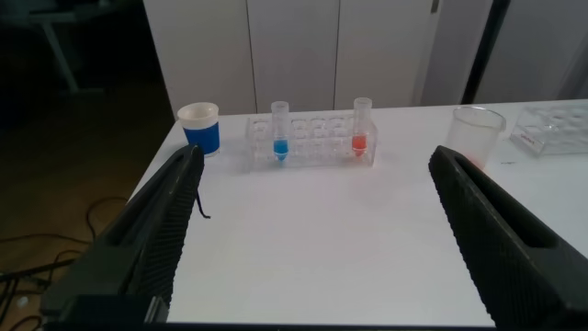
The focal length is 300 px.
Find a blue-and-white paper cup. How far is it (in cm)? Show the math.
Location: (197, 114)
Opposite edges: (183, 129), (217, 128)
Apparent size = √((217 − 183)² + (129 − 128)²) = 34 px
Real size ≈ 6.3 cm
Distance from the camera = focal length × real size ÷ apparent size = 300 × 6.3 ÷ 34 = 55.6 cm
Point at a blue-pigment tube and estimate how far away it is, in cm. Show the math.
Location: (280, 108)
Opposite edges: (279, 101), (282, 160)
Apparent size = √((282 − 279)² + (160 − 101)²) = 59 px
Real size ≈ 10.7 cm
Distance from the camera = focal length × real size ÷ apparent size = 300 × 10.7 ÷ 59 = 54.4 cm
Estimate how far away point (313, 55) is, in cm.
140.2
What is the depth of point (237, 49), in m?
1.34
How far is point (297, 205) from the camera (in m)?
0.48
